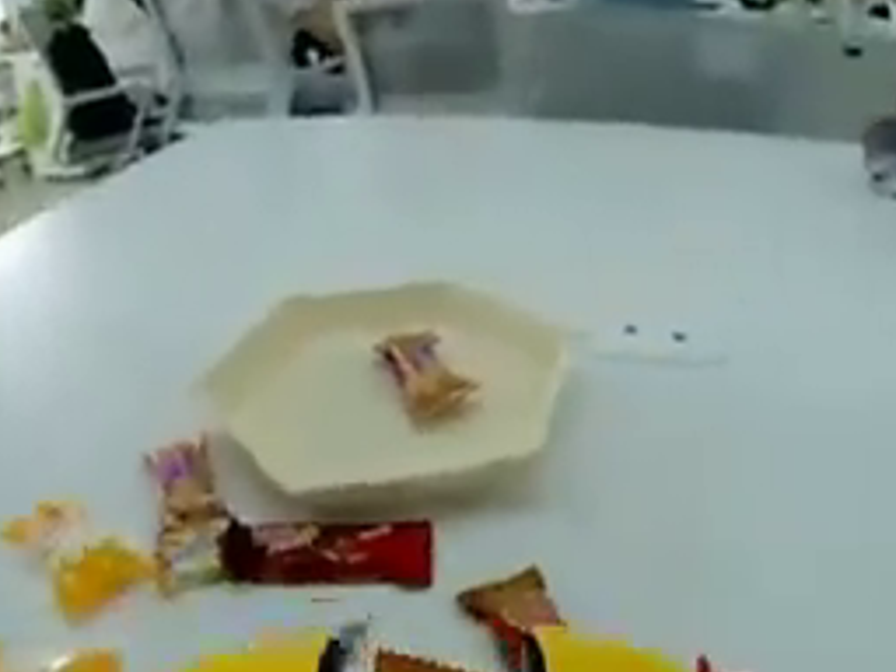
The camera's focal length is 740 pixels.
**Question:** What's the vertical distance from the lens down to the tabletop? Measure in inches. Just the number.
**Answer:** 10.0

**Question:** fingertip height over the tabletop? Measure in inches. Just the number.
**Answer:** 5.8

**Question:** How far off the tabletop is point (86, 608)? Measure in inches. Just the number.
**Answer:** 0.0

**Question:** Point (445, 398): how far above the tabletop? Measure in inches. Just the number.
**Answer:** 0.6

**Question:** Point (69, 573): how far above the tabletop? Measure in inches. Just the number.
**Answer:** 0.6

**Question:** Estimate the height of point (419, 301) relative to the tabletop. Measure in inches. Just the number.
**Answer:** 1.0

